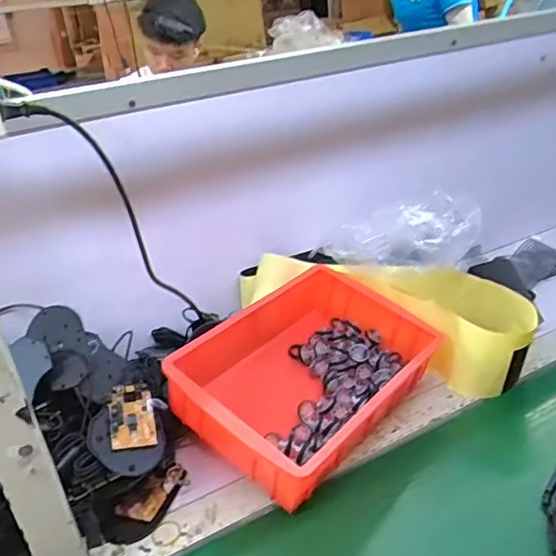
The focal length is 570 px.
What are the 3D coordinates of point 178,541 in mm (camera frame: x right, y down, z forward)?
(-99, 261, 563)

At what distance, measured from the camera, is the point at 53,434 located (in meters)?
0.57

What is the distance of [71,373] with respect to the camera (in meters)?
0.61

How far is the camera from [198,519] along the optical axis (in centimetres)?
58.1

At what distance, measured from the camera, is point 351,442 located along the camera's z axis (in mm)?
630

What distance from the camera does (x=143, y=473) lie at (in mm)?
561

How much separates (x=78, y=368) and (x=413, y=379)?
15.55 inches

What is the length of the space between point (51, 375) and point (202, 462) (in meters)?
0.19

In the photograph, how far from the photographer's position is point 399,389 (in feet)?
2.28

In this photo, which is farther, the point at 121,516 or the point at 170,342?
the point at 170,342

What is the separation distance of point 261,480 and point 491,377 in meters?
0.30

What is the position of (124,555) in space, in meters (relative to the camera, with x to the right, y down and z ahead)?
(-0.149, 0.270, 0.552)

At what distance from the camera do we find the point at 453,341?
2.268ft

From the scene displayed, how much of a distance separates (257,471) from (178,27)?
1.29 m

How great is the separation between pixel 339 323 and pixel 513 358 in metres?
0.22

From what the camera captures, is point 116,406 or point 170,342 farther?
point 170,342

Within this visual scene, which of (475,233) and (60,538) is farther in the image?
(475,233)

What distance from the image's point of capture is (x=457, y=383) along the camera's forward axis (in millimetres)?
704

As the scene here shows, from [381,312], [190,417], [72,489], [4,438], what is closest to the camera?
[4,438]

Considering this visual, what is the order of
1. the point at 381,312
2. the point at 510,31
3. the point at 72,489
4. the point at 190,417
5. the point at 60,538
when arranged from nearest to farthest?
the point at 60,538, the point at 72,489, the point at 190,417, the point at 381,312, the point at 510,31

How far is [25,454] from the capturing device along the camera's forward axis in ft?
1.48

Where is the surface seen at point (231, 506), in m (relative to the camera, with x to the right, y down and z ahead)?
(-0.048, 0.237, 0.591)

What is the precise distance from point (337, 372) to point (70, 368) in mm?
312
